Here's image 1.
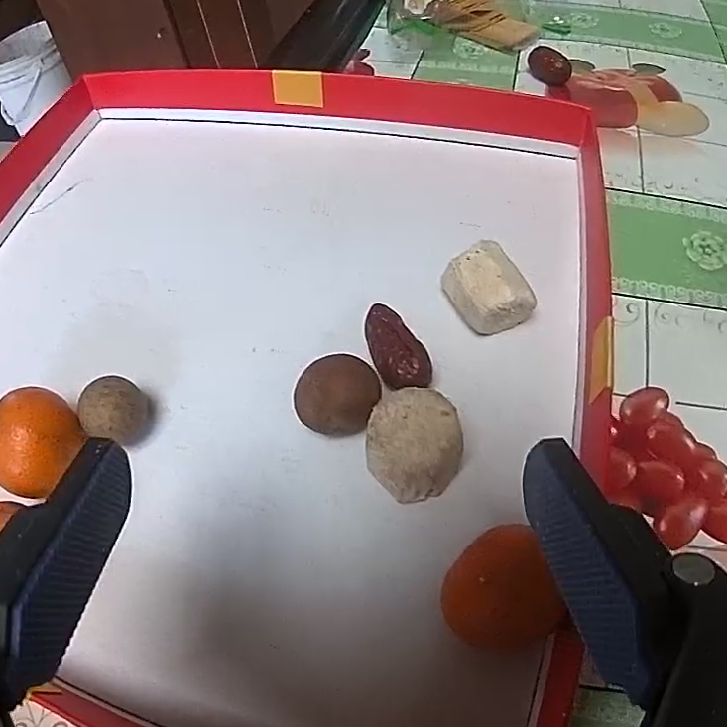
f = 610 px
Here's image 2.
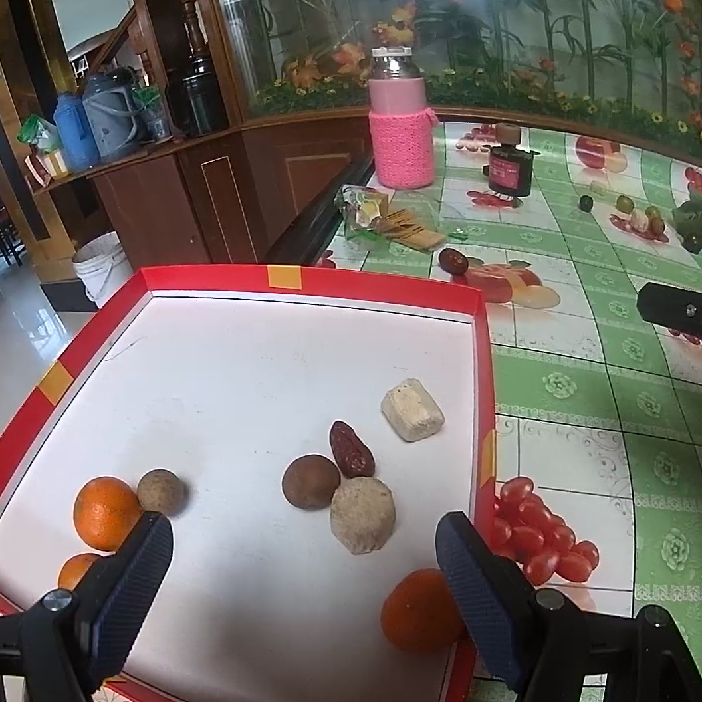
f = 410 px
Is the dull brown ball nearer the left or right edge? Left
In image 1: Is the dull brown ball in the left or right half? Left
